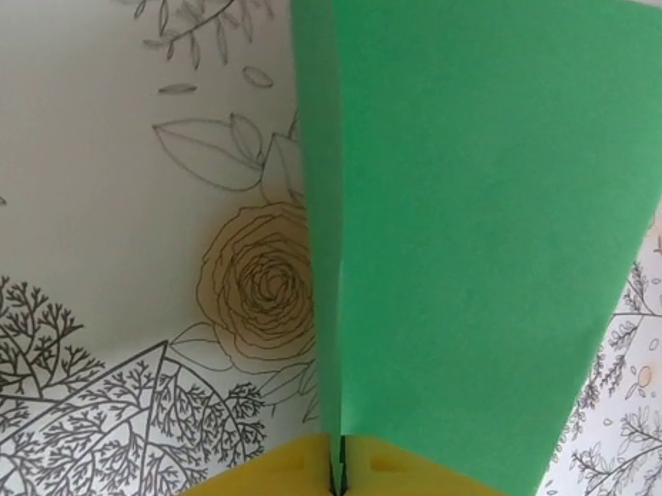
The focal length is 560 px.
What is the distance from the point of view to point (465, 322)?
0.099 metres

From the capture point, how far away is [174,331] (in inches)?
4.77

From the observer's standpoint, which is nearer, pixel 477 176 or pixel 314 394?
pixel 477 176

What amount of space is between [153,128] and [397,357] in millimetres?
68

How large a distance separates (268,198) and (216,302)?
27mm

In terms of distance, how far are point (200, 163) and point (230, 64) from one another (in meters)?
0.023

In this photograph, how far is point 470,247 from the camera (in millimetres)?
95

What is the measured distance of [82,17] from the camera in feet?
0.351

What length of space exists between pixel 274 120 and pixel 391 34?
4.9 cm

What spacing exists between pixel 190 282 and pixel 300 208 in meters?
0.032

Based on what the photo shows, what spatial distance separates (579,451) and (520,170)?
0.508 ft

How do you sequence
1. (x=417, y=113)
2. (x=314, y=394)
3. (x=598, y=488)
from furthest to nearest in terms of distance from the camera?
(x=598, y=488), (x=314, y=394), (x=417, y=113)

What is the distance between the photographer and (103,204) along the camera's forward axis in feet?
0.366

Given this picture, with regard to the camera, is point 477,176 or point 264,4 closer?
point 477,176

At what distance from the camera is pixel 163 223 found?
118 mm

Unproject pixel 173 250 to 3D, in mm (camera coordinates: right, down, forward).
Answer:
(-34, 0, 120)

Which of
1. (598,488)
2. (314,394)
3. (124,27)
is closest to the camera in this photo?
(124,27)

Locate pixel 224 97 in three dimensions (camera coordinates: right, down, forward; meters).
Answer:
(-0.024, -0.033, 0.123)

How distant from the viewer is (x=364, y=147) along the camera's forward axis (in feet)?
0.288

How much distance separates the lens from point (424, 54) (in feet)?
0.288

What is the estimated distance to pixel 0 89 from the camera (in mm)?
101

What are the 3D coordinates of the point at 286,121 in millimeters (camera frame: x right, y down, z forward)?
(-11, -30, 132)
